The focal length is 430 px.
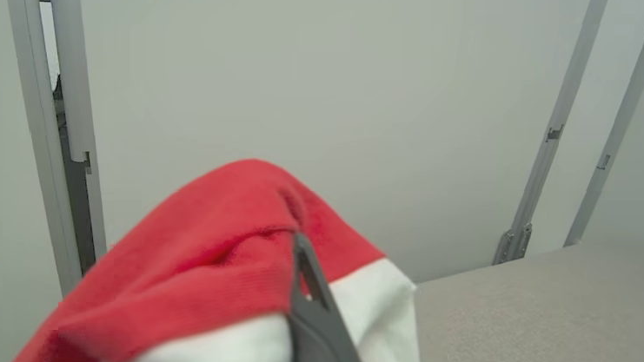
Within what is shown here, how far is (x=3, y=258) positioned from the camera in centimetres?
54.4

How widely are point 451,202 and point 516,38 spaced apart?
0.361 m

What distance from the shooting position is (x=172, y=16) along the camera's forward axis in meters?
0.560

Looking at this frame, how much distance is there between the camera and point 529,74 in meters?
0.969

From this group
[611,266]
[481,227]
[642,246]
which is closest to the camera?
[611,266]

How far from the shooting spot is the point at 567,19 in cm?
95.8

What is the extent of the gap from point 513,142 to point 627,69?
26.4 cm

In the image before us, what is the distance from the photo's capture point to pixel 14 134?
507mm

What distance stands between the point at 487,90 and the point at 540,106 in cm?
19.1

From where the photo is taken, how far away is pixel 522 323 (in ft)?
1.782

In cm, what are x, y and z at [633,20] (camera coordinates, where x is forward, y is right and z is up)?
(95.1, 63.8, 33.0)

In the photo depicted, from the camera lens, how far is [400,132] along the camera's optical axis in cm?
84.6

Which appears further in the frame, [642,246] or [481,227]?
[481,227]

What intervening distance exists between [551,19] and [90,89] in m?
0.884

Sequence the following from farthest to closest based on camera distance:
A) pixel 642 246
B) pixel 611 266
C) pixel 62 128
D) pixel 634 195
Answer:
pixel 634 195, pixel 642 246, pixel 611 266, pixel 62 128

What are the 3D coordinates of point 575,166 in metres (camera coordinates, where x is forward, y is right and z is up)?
(1.096, 0.614, 0.034)

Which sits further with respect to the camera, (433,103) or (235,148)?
(433,103)

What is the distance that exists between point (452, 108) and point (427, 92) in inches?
3.30

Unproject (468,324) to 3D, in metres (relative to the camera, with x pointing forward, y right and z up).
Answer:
(0.533, 0.182, -0.179)

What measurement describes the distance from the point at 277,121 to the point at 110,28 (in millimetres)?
277

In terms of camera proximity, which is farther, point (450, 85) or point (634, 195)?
point (634, 195)

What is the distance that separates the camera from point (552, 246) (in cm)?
118.0

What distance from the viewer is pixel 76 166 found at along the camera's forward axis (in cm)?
56.2
